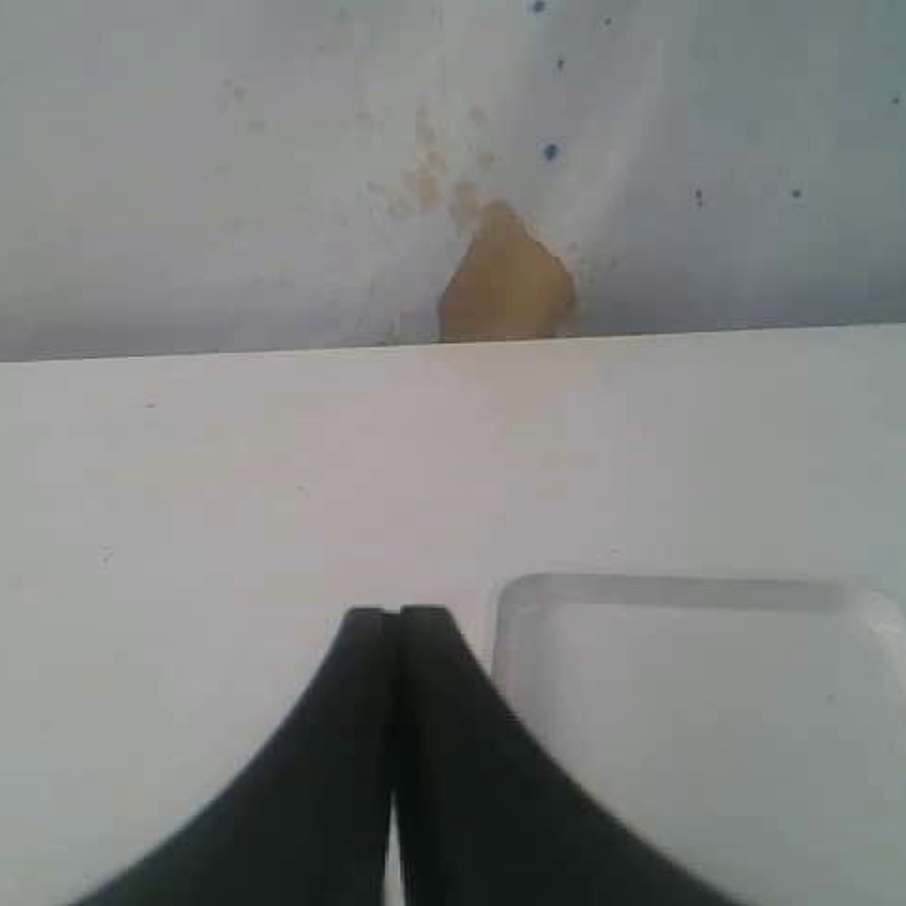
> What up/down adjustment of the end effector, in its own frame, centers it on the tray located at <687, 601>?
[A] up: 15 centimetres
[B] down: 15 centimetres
[B] down: 15 centimetres
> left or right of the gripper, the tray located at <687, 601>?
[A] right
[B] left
[A] right
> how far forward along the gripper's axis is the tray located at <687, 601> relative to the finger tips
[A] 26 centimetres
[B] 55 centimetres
[A] 26 centimetres
